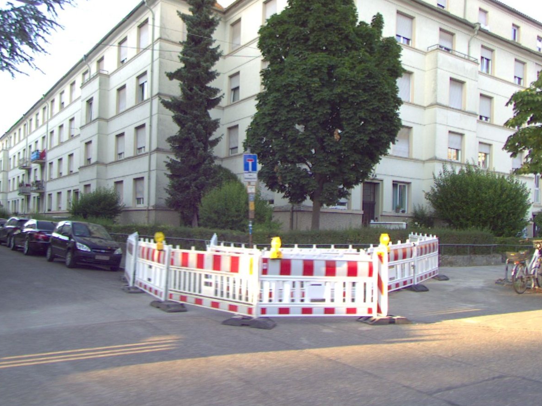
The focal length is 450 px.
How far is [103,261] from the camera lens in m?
13.4

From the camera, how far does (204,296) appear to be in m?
7.50

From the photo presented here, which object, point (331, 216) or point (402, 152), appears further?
point (402, 152)

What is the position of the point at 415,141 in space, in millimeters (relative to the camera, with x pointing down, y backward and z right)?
(-3363, -27161, 8153)

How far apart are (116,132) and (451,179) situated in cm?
2043

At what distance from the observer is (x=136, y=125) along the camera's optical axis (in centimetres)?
2689

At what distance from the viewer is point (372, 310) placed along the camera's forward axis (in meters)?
7.88

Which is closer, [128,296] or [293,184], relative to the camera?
[128,296]

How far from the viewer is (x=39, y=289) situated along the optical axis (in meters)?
9.24

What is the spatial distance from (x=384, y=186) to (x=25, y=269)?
62.0 feet

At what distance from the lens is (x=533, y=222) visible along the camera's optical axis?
3179 cm

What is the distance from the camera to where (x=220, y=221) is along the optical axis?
1490 centimetres

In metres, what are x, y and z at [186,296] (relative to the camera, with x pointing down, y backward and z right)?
(1.58, -7.76, -1.48)

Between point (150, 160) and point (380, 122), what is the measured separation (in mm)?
14126

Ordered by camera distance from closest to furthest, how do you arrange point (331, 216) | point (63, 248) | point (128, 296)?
point (128, 296), point (63, 248), point (331, 216)

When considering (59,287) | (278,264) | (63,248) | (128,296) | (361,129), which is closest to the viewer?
(278,264)

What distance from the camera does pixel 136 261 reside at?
969 centimetres

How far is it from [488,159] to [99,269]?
89.9ft

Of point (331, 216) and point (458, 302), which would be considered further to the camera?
point (331, 216)

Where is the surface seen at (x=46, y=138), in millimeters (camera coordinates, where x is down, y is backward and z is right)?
(-6362, -43722, -22647)

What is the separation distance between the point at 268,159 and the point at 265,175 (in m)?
0.59

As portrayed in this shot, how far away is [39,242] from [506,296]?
15411mm

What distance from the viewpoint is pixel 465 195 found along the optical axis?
76.7 feet
